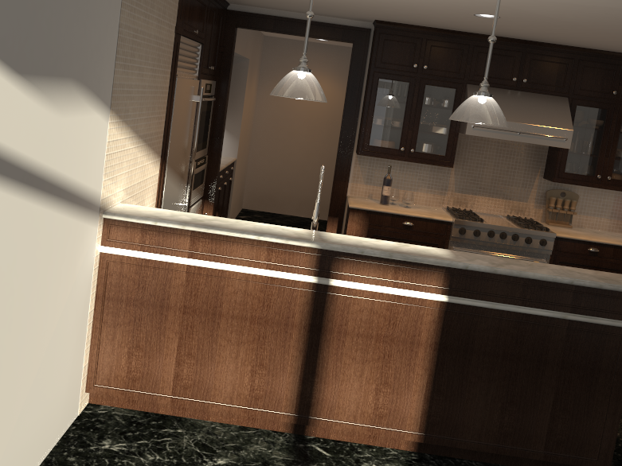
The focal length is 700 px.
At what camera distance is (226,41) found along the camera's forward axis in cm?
667

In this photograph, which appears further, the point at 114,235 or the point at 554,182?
the point at 554,182

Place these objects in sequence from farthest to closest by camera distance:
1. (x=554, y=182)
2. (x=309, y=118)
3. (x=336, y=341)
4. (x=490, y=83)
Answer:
1. (x=309, y=118)
2. (x=554, y=182)
3. (x=490, y=83)
4. (x=336, y=341)

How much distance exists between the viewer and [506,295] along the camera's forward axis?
370cm

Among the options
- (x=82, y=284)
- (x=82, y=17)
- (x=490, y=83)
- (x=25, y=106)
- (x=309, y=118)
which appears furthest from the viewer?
(x=309, y=118)

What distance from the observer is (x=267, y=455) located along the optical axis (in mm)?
3684

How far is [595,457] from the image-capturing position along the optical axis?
386 cm

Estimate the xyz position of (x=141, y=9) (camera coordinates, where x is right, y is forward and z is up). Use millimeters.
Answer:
(-923, 3722, 1217)

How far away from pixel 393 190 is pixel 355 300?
3.09 meters

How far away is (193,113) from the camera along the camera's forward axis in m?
5.68

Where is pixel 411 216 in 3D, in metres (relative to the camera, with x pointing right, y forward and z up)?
(0.90, 6.36, 0.15)

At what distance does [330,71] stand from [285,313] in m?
7.00

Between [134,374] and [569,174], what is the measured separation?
4504 mm

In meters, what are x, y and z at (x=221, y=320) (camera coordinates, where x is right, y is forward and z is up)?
(-0.48, 3.76, -0.46)

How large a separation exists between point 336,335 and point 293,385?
0.36 metres

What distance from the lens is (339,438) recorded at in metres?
3.95

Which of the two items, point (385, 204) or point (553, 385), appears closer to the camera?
point (553, 385)

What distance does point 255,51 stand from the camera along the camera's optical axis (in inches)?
360

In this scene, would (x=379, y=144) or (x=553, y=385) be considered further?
(x=379, y=144)

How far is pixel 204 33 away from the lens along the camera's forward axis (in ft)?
18.5

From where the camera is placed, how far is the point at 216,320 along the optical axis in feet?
12.3

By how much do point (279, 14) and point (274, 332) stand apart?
3876 mm

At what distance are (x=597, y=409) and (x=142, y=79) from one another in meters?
3.07
